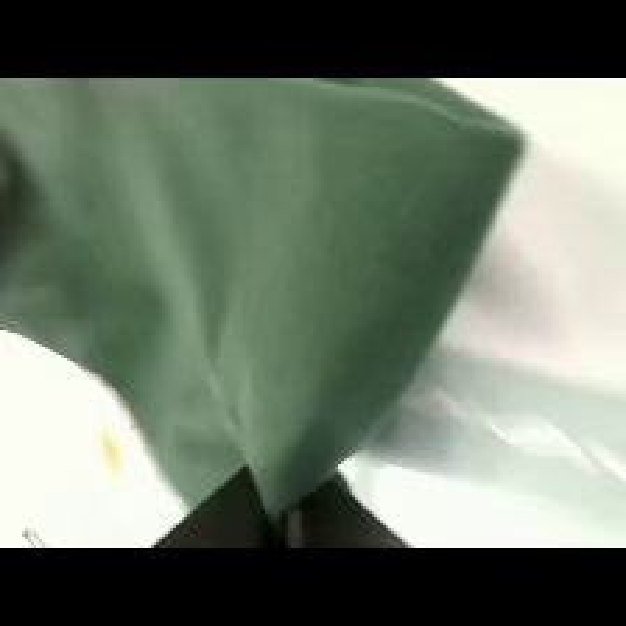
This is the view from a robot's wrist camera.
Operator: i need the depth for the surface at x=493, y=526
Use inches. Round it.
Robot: That's 8 in.
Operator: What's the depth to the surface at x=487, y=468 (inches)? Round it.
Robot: Roughly 8 in from the viewpoint.
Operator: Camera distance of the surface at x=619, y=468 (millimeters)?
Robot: 160 mm.
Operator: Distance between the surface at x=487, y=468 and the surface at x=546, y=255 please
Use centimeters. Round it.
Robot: That's roughly 7 cm.
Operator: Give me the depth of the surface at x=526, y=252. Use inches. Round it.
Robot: Around 6 in.
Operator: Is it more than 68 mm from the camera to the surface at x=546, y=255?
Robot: yes
